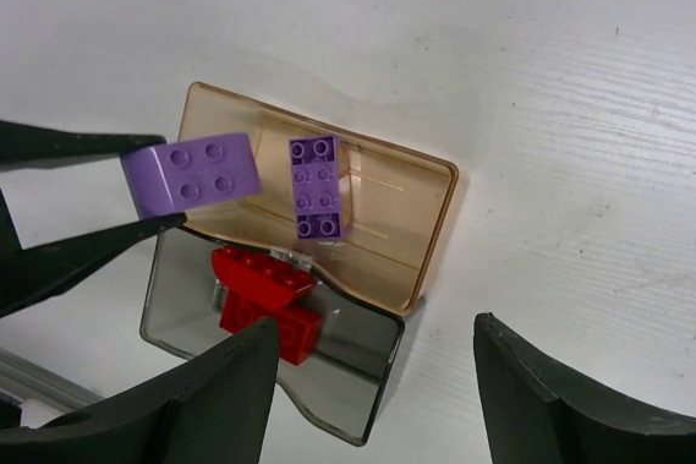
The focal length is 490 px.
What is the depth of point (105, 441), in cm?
6.2
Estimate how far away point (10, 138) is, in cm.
18.5
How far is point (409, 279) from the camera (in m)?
0.309
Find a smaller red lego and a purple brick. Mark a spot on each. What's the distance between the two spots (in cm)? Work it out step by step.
Smaller red lego: at (266, 280), depth: about 30.2 cm
Purple brick: at (179, 176), depth: about 22.2 cm
Gap across the image: about 5.5 cm
Depth gap = 30.2 - 22.2 = 8.0 cm
Straight-line distance = sqrt(gap across the image^2 + depth gap^2) = sqrt(5.5^2 + 8.0^2) = 9.7 cm
